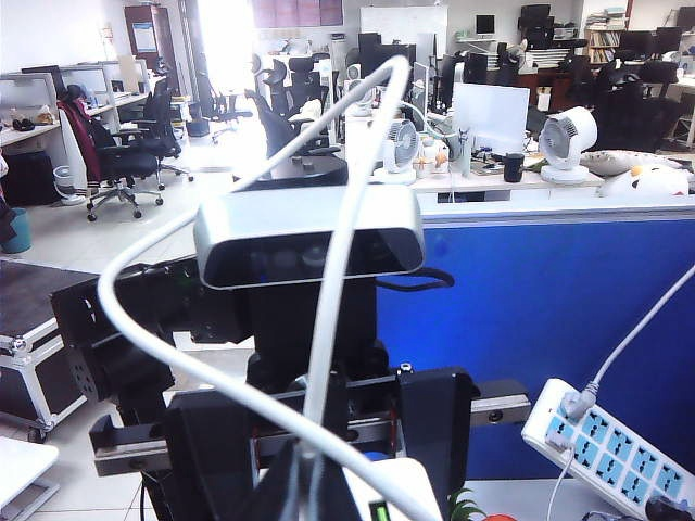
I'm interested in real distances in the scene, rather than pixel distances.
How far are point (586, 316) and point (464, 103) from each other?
6.5 ft
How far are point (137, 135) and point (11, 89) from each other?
3.0 ft
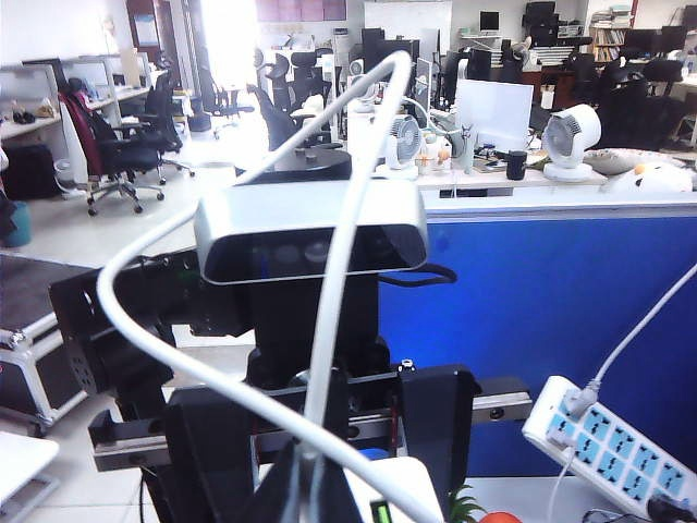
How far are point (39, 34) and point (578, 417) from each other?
14.9 ft
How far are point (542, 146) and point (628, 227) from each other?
6.1 ft
